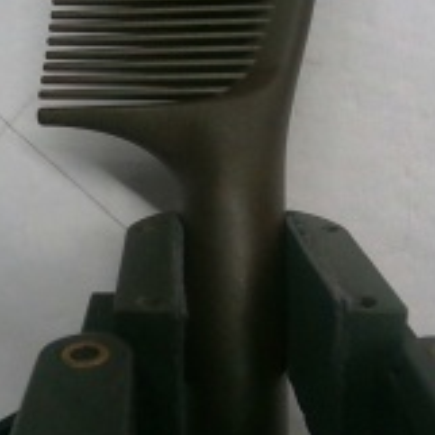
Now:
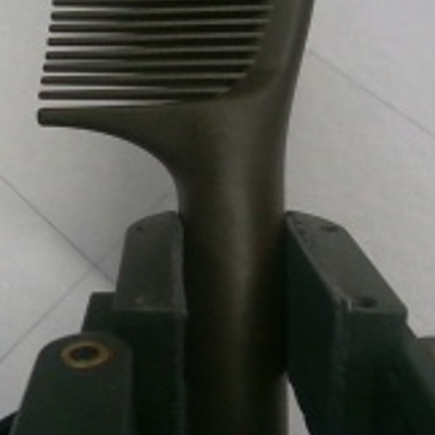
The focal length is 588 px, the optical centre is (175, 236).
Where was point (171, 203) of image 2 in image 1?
hidden
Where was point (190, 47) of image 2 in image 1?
moved
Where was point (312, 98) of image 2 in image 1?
out of view
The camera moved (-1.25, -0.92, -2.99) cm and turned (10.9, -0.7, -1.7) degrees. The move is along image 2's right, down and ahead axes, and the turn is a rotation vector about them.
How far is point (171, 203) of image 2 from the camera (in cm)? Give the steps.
Same point in image 1: hidden, so can't triangulate
Depth by eye: about 16.8 cm
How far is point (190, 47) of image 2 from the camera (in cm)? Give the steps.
Same point in image 1: it moved, so can't triangulate
Depth by eye: about 9.1 cm
